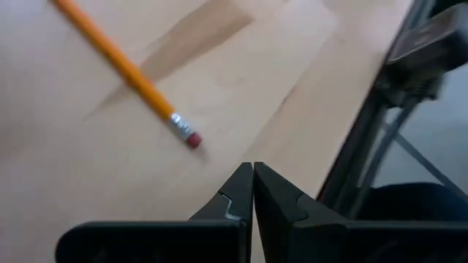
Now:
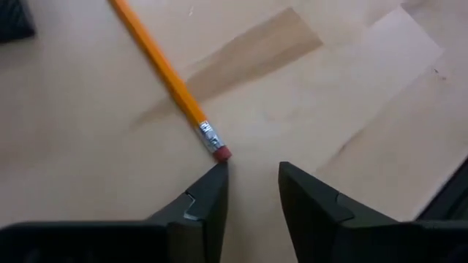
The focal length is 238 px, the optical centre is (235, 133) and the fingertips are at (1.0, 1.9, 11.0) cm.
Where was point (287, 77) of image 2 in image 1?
[230, 49]
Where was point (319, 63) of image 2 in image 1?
[254, 36]
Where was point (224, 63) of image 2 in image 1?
[172, 45]
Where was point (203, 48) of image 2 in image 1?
[150, 33]
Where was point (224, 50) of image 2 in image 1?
[169, 33]
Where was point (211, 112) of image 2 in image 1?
[167, 89]
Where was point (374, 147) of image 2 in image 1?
[305, 95]
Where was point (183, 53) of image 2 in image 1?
[131, 40]
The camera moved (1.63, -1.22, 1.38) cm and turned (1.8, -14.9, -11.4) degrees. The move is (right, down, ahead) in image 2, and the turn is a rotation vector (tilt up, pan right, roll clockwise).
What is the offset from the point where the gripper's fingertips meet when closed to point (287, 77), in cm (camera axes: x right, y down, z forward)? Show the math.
In image 1: (230, 49)
Lens distortion: small
Without the rotation = (230, 49) rotated by (-1.8, 14.9, 11.4) degrees = (309, 61)
Parallax in x = 309 - 287 = 22 px
Pixels from centre = 309 - 235 = 74 px
Depth = (focal length · move right - pixels from centre · move ahead) / parallax = (238 · 1.63 - 74 · 1.38) / 22 = (387.94 - 102.12) / 22 = 285.82 / 22 = 13.0 cm
Right of the camera = (x - centre x) · depth / focal length = (287 - 235) · 13.0 / 238 = 2.8 cm
Down from the camera = (y - centre y) · depth / focal length = (77 - 133) · 13.0 / 238 = -3.1 cm
From the fingertips = (right, down, depth) - fingertips = (2.8, -3.1, 13.0) - (1.0, 1.9, 11.0) = (1.8, -5.0, 2.0) cm
Between the fingers? no
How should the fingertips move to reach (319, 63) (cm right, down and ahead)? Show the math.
In image 1: (254, 36)
Lens distortion: small
Without the rotation = (254, 36) rotated by (-1.8, 14.9, 11.4) degrees = (338, 51)
Parallax in x = 338 - 319 = 19 px
Pixels from centre = 338 - 235 = 103 px
Depth = (focal length · move right - pixels from centre · move ahead) / parallax = (238 · 1.63 - 103 · 1.38) / 19 = (387.94 - 142.14) / 19 = 245.8 / 19 = 12.9 cm
Right of the camera = (x - centre x) · depth / focal length = (319 - 235) · 12.9 / 238 = 4.6 cm
Down from the camera = (y - centre y) · depth / focal length = (63 - 133) · 12.9 / 238 = -3.8 cm
From the fingertips = (right, down, depth) - fingertips = (4.6, -3.8, 12.9) - (1.0, 1.9, 11.0) = (3.6, -5.7, 1.9) cm
Between the fingers? no
